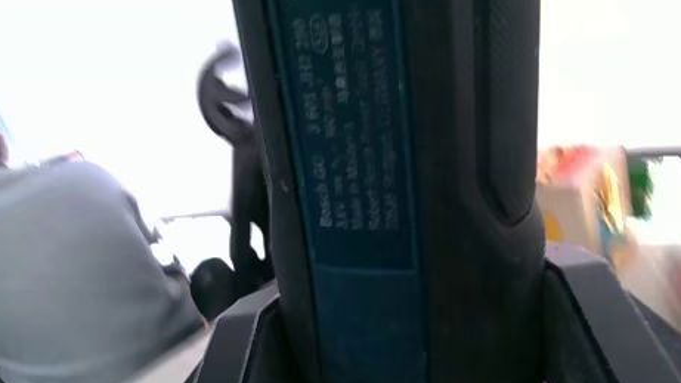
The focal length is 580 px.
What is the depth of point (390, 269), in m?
0.068
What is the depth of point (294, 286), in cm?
7.5
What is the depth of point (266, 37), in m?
0.063
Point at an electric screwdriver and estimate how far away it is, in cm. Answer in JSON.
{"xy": [387, 14], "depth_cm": 5.8}
